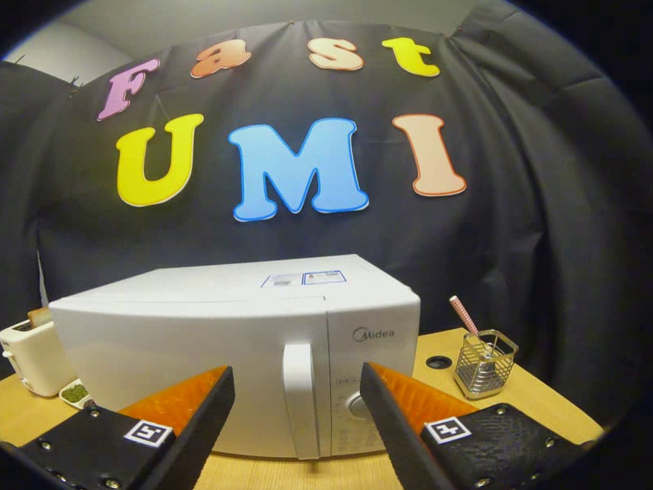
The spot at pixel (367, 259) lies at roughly 64 centimeters from the camera.
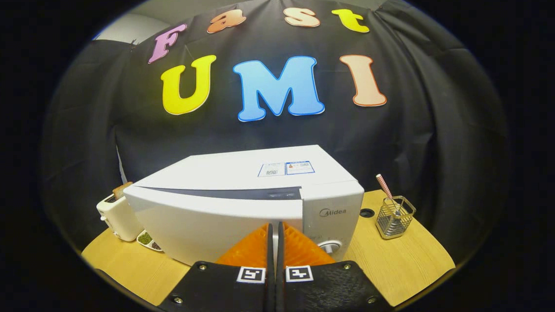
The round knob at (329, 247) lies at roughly 18 centimeters from the camera.
